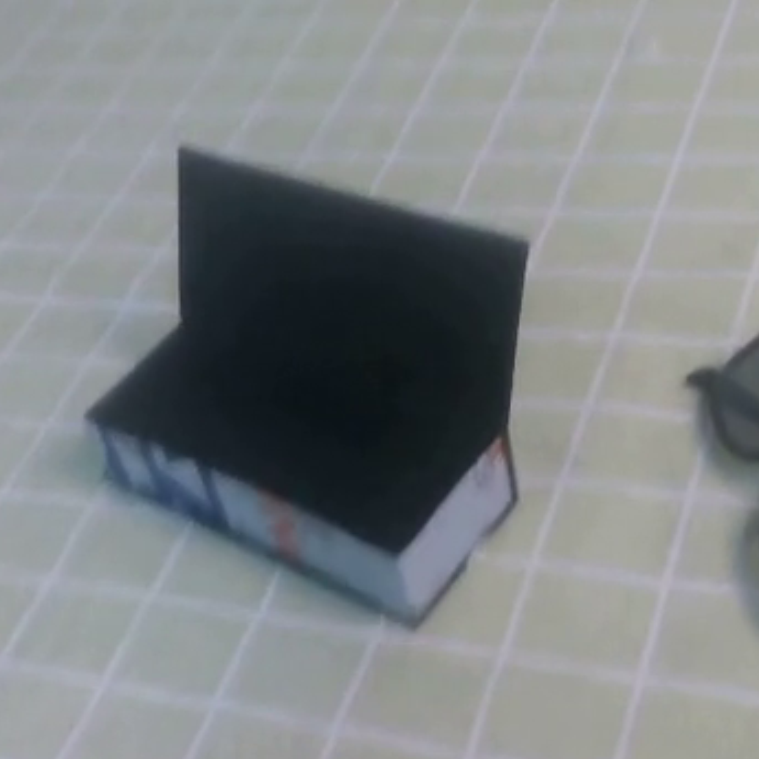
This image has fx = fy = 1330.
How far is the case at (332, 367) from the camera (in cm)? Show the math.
True size ≈ 13.9 cm
Endpoints: (267, 556), (389, 205)
Apparent size = √((389 - 267)² + (556 - 205)²) = 372 px
Depth = focal length × true size / apparent size = 1330 × 13.9 / 372 = 49.7 cm
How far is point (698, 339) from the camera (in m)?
0.534
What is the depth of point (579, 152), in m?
0.637
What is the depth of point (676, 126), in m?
0.632
